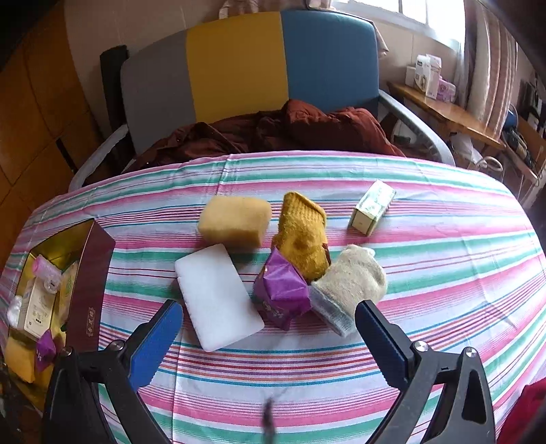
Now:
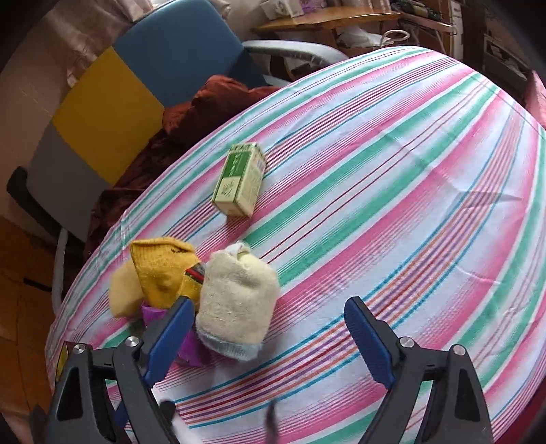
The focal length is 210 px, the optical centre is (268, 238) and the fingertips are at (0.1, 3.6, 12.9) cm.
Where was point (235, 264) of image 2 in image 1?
[375, 262]
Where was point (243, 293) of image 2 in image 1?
[373, 283]
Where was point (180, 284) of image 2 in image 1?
[316, 251]
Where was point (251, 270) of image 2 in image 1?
[383, 272]
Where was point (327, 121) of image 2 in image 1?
[434, 207]
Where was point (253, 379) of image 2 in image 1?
[323, 356]
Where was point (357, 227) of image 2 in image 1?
[429, 285]
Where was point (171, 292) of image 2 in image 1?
[304, 252]
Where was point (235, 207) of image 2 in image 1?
[369, 224]
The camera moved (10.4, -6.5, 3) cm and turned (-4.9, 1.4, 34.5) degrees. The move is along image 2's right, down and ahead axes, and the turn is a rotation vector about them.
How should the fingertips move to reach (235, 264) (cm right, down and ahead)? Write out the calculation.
In image 1: (375, 262)
Lens distortion: too large to triangulate
Depth by eye ≈ 13.9 cm
Right of the camera = (x − centre x) × depth / focal length = (235 − 268) × 13.9 / 210 = -2.2 cm
Down from the camera = (y − centre y) × depth / focal length = (264 − 238) × 13.9 / 210 = 1.7 cm
Offset = (right, down, depth) − fingertips = (-2.2, 1.7, 13.9) − (0.1, 3.6, 12.9) = (-2.3, -1.9, 1.0) cm
Would closing now pinch that exact spot? maybe
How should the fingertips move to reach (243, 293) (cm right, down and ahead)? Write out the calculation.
In image 1: (373, 283)
Lens distortion: too large to triangulate
Depth by eye ≈ 13.2 cm
Right of the camera = (x − centre x) × depth / focal length = (243 − 268) × 13.2 / 210 = -1.6 cm
Down from the camera = (y − centre y) × depth / focal length = (293 − 238) × 13.2 / 210 = 3.5 cm
Offset = (right, down, depth) − fingertips = (-1.6, 3.5, 13.2) − (0.1, 3.6, 12.9) = (-1.7, -0.1, 0.3) cm
Would closing now pinch that exact spot? yes
